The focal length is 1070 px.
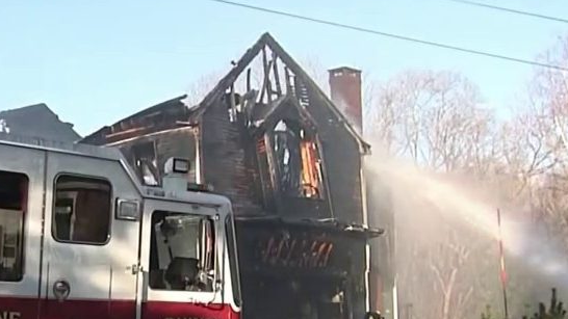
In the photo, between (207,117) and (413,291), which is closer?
(207,117)

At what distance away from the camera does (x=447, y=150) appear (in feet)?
143

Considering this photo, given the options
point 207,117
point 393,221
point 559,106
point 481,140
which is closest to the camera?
point 207,117

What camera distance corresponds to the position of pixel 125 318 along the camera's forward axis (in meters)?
7.89

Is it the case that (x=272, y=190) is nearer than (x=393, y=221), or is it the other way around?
(x=272, y=190)

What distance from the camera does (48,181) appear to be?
754 centimetres

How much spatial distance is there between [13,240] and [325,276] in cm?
1848

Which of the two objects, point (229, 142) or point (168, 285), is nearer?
point (168, 285)

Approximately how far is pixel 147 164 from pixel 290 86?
1628 centimetres

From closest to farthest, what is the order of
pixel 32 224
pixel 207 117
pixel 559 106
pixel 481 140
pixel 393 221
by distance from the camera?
pixel 32 224 → pixel 207 117 → pixel 393 221 → pixel 559 106 → pixel 481 140

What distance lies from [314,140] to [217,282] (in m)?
17.1

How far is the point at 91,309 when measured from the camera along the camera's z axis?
7676 mm

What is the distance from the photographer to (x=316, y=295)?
83.0 ft

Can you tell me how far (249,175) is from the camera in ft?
79.1

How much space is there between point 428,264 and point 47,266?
37.9 meters

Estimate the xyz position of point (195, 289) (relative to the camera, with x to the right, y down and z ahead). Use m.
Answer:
(-0.71, 1.04, 8.51)

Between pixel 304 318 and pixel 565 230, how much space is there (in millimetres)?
19435

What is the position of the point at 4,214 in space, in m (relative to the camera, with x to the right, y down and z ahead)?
(-1.94, 0.38, 7.35)

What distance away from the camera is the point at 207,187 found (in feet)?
29.7

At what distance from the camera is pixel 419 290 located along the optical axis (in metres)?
45.8

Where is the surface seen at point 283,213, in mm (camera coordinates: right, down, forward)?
(-14, 1229, 24431)

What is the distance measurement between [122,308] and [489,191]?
32972 mm

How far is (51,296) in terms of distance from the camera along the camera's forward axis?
743 centimetres
